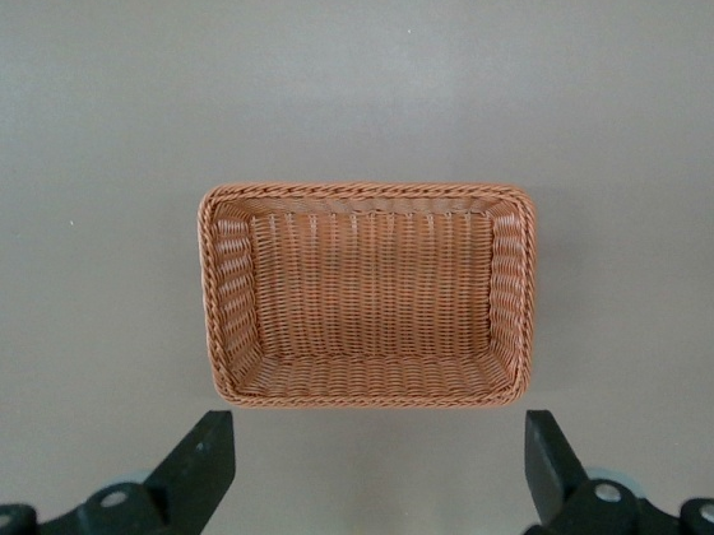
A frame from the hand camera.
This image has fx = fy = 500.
Distance of the basket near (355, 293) from the lens? A rough figure will do. ~570 millimeters
Is it a move to the right to line the TCP up with the basket? Return a boolean. false
